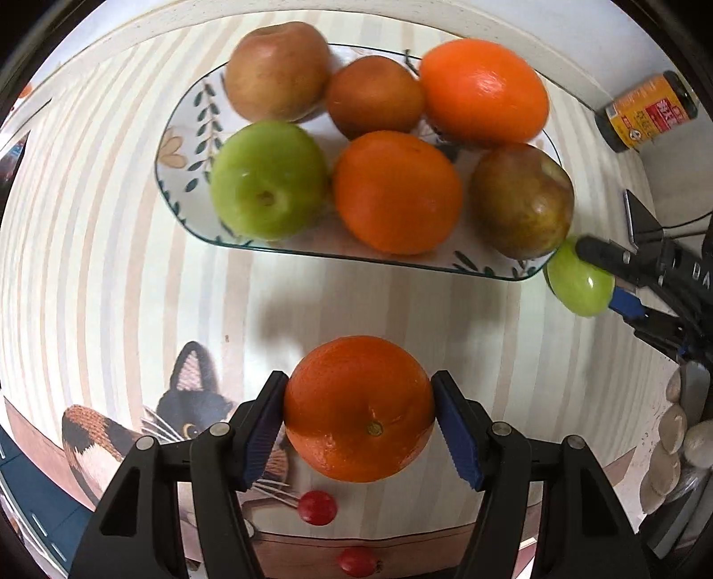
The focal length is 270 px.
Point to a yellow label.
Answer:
[645, 111]

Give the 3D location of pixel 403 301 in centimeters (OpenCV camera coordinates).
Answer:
(2.6, -0.1, 16.0)

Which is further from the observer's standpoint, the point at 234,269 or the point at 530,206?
the point at 234,269

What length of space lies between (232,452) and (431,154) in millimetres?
131

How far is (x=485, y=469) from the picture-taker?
57mm

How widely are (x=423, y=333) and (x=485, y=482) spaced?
11.1cm

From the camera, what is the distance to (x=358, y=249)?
5.17 inches

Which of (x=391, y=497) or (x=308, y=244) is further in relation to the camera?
(x=391, y=497)

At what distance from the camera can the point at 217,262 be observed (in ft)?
0.480

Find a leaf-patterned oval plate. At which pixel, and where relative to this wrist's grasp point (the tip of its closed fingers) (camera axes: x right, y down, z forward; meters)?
(178,147), offset (-0.111, -0.131, -0.010)

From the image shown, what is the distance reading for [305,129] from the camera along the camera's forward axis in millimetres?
145

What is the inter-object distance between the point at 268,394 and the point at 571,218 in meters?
0.170

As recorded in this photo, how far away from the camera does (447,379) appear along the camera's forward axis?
0.100 m

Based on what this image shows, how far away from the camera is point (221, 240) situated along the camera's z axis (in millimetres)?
120

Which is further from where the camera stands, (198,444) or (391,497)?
(391,497)

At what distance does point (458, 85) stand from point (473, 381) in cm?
17.9

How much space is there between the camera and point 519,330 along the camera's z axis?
0.171m

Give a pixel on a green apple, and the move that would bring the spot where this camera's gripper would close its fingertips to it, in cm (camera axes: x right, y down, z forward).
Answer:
[268, 178], offset (-3.4, -8.1, -4.0)

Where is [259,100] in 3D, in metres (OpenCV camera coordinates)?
(-0.051, -0.103, 0.104)

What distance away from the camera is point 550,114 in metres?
0.183
